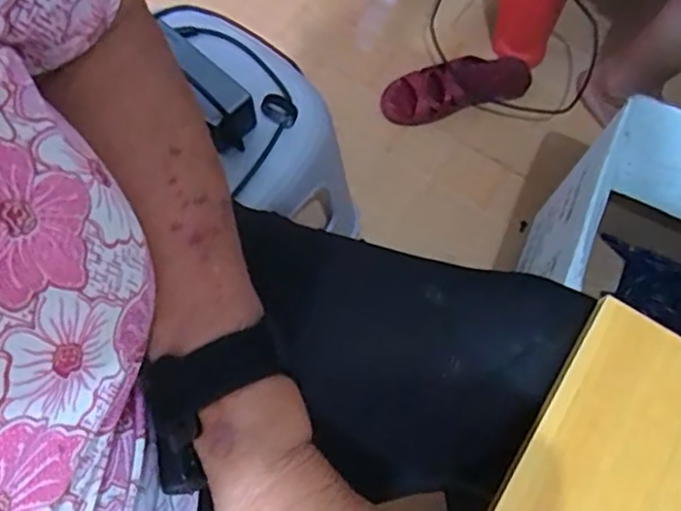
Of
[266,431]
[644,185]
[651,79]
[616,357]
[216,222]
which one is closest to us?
[266,431]

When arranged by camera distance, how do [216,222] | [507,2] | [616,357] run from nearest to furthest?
1. [216,222]
2. [616,357]
3. [507,2]

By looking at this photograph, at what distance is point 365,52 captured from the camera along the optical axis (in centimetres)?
105.2

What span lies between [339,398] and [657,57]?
72.5 cm

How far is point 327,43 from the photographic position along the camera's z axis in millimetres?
1058

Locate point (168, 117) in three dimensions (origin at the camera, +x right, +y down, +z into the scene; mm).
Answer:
(-73, -59, 278)

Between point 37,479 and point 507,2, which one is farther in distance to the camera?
point 507,2

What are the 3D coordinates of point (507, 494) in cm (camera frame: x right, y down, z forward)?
(8.5, 12.2, 33.2)

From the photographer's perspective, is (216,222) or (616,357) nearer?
(216,222)

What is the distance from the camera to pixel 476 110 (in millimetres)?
1009

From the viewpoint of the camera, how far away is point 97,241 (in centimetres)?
21.2

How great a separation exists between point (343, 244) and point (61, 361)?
0.248 meters

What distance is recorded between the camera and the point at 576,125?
101.2 cm

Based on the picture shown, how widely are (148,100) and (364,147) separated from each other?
0.732 m

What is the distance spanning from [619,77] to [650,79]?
47mm

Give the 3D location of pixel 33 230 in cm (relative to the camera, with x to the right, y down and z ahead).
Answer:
(-8.9, -0.7, 18.9)

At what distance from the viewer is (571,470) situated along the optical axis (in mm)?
338

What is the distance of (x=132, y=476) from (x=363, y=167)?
76.0 centimetres

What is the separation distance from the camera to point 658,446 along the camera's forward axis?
0.342 m

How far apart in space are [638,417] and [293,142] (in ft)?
1.401

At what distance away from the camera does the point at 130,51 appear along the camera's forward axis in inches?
10.80

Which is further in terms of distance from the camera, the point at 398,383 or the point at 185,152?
the point at 398,383

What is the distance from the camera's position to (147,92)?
0.275 meters
